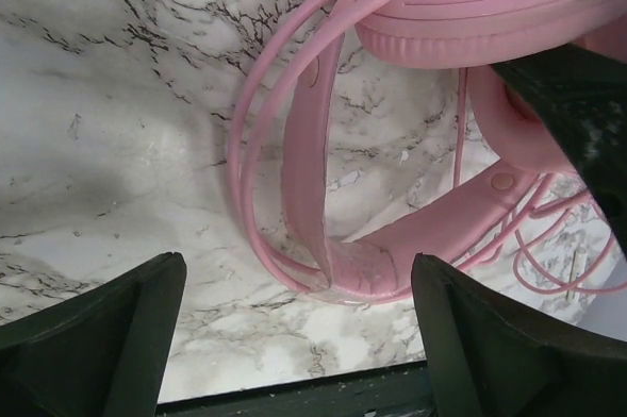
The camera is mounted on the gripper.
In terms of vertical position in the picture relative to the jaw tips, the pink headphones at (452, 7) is further up.
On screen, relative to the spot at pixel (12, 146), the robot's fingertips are lower.
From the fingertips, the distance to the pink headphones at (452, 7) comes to 95 millimeters.
